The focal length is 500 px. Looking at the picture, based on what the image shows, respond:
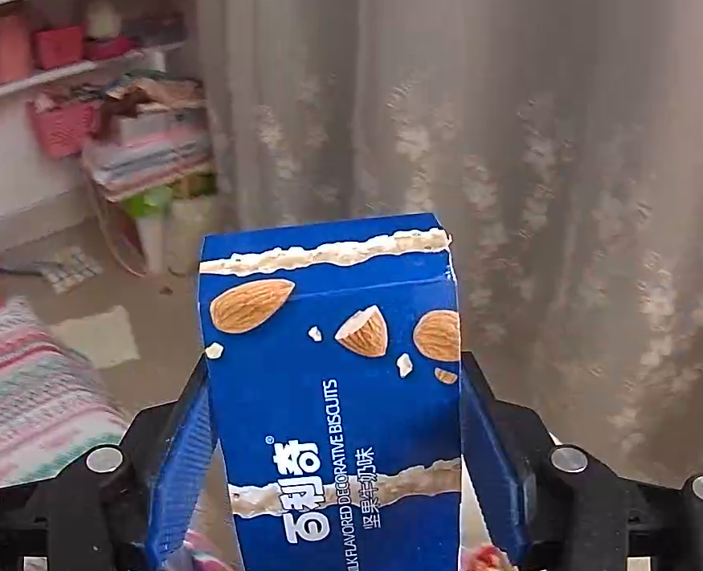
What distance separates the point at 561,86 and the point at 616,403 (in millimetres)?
319

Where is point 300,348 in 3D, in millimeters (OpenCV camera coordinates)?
(-10, 13, 102)

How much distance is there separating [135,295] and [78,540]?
1.002 meters

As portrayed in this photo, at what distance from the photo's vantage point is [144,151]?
0.863 meters

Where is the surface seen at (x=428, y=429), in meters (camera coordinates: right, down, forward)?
(0.017, 0.032, 0.105)

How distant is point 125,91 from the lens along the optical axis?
0.846 m

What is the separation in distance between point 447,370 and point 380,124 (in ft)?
1.443

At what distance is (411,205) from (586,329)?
232mm

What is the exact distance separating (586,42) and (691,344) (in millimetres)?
303

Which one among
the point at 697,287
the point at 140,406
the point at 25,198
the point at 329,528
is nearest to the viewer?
the point at 329,528

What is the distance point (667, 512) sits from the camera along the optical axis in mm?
67

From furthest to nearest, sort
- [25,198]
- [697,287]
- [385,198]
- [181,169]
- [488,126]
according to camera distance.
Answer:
[25,198] > [181,169] > [385,198] > [488,126] > [697,287]

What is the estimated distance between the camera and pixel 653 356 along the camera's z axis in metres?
0.394

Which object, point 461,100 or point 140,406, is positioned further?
point 140,406

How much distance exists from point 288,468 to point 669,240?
362mm

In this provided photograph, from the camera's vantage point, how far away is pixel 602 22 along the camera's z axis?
0.324 metres

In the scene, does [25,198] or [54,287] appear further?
[25,198]

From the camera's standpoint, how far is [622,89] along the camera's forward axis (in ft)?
1.057

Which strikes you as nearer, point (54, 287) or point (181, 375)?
point (181, 375)

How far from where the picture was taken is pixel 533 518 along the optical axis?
0.070 meters

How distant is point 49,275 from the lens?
1.009 metres

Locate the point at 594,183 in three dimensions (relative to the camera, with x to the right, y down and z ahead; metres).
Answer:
(0.208, -0.083, 0.380)

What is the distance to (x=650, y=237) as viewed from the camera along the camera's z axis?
341mm
